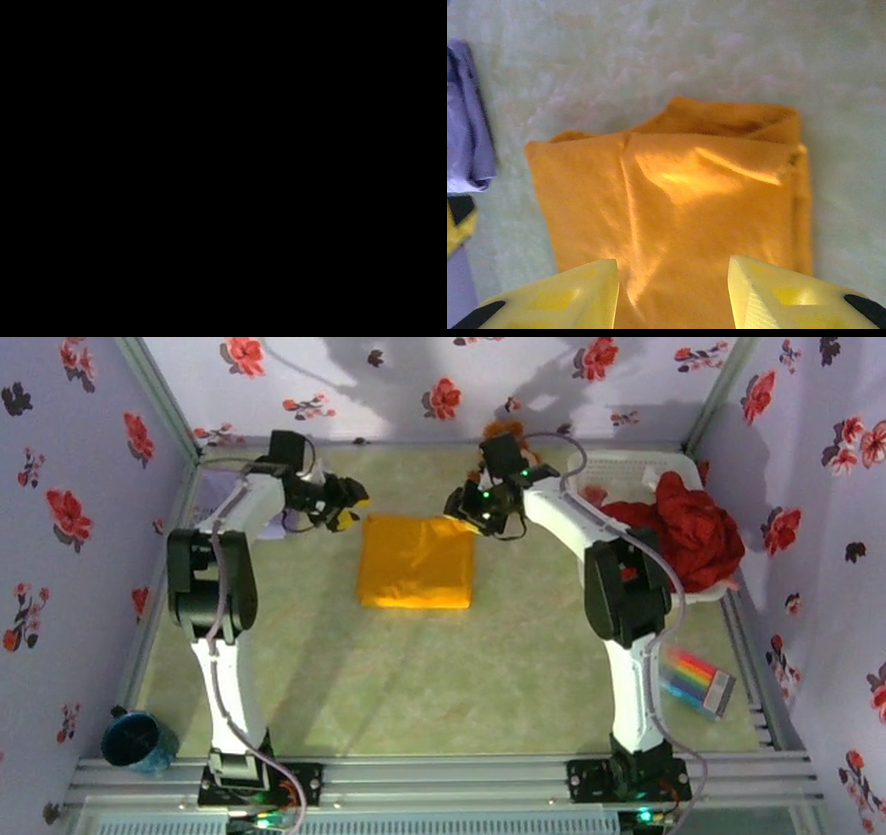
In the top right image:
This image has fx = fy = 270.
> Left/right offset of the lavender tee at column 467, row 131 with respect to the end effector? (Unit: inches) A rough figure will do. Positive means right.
-10
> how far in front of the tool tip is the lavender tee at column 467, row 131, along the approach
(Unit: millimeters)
264
